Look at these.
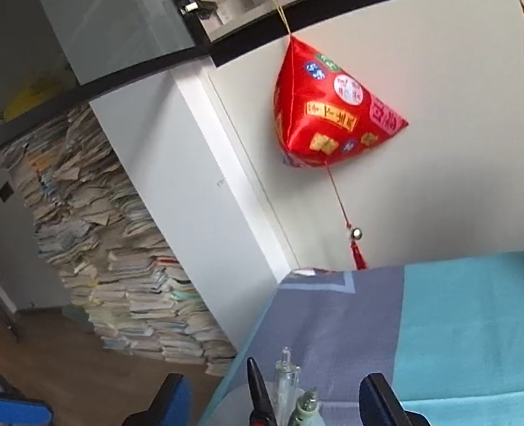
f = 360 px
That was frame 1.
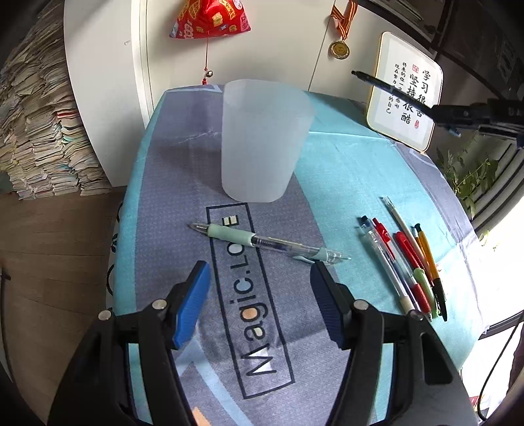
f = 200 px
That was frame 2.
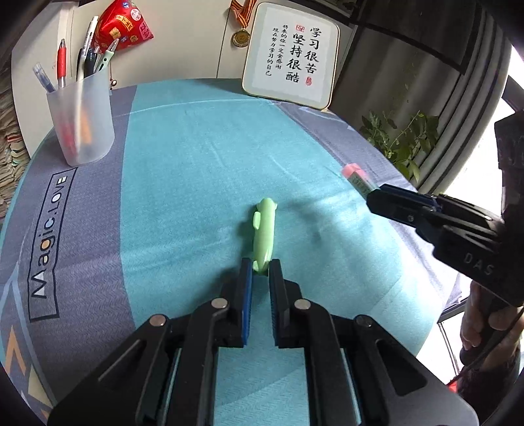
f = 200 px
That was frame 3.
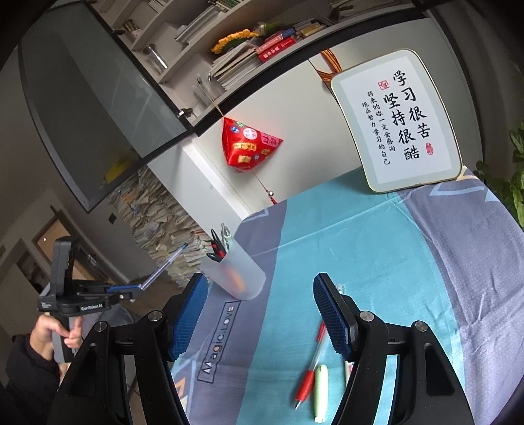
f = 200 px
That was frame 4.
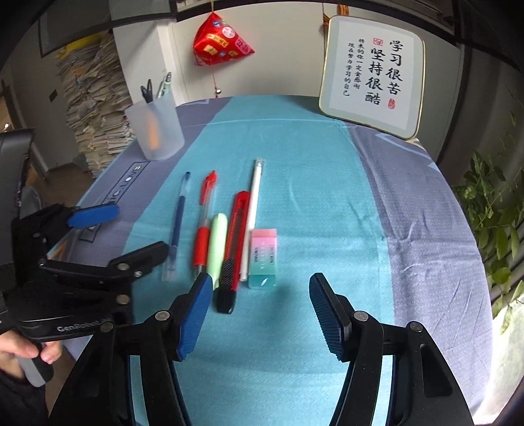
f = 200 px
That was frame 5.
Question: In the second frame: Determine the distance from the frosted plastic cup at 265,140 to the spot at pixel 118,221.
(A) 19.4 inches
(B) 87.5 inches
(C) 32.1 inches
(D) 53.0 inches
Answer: C

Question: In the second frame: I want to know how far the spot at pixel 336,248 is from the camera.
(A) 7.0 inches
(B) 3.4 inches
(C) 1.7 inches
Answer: A

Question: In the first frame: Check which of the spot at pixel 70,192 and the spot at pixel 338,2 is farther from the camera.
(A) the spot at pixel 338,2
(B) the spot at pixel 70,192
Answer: B

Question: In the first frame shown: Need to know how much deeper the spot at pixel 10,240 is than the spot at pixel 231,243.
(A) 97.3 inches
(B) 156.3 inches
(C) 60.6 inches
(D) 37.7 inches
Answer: C

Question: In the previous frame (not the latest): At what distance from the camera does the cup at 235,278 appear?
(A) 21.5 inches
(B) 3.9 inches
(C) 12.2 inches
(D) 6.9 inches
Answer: C

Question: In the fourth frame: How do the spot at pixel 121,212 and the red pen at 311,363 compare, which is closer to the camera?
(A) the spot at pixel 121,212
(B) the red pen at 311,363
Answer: B

